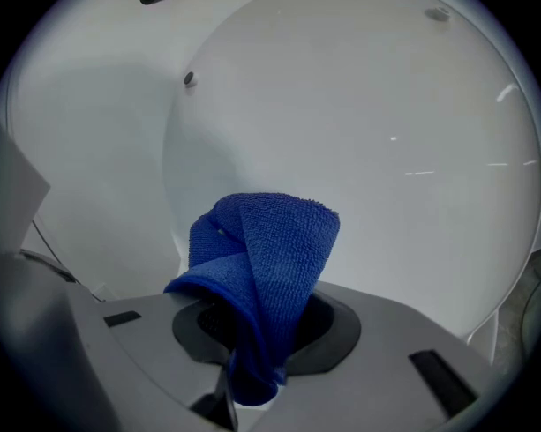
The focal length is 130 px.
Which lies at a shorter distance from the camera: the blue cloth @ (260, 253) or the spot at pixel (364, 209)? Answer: The blue cloth @ (260, 253).
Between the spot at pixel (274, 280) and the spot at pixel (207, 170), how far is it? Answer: 135mm.
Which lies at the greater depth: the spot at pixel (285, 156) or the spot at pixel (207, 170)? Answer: The spot at pixel (207, 170).
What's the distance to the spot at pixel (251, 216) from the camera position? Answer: 89mm.
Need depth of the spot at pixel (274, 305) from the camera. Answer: 66mm.
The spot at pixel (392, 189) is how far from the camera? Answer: 89mm.
